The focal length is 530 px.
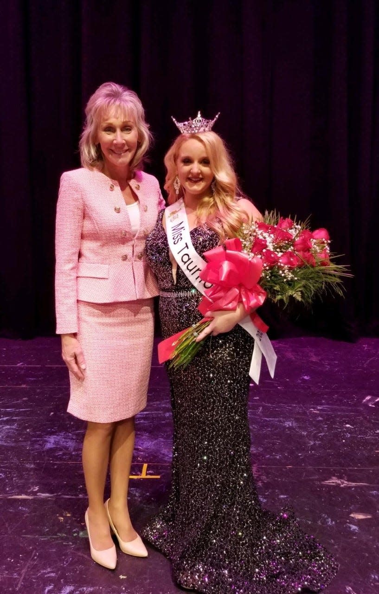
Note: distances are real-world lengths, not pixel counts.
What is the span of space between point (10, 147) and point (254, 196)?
1908 mm

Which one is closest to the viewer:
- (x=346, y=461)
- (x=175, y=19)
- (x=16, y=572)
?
(x=16, y=572)

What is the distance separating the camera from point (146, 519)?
6.43 feet

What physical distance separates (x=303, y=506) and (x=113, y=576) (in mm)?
774

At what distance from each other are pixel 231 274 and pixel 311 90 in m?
3.05

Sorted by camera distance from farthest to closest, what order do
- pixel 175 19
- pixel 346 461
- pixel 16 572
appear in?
pixel 175 19
pixel 346 461
pixel 16 572

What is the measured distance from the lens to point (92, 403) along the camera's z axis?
1.71 m

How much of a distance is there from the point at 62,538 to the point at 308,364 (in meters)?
2.18

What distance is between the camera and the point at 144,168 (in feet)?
13.1

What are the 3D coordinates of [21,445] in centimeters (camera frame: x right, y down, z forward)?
(-78, 69, 247)

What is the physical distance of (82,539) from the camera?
1.85m

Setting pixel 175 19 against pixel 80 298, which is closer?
pixel 80 298

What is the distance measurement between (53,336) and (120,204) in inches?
110

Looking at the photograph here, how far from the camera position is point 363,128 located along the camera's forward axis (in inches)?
160

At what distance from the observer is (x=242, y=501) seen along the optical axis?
1.70m

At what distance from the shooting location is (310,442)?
2.51 m

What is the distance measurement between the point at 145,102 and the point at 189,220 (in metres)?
2.47

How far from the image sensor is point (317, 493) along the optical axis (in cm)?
212

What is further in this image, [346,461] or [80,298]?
[346,461]

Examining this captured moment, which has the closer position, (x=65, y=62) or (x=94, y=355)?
(x=94, y=355)

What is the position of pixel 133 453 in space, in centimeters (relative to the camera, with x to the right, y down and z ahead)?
(-25, 71, 243)

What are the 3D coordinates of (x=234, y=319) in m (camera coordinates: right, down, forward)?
(0.13, 0.07, 1.57)

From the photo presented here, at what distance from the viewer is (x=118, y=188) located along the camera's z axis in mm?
1739
